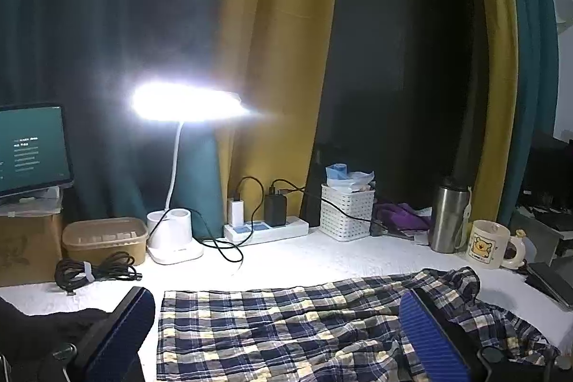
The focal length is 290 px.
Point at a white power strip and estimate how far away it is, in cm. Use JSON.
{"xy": [294, 228], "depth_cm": 66.5}
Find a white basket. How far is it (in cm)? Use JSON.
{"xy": [342, 228], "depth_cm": 64.4}
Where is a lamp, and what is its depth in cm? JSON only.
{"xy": [159, 101], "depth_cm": 36.3}
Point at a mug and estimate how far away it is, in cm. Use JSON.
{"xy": [487, 243], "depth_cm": 49.6}
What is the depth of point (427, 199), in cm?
88.1
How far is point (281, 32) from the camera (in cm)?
51.5
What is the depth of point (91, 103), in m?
0.432
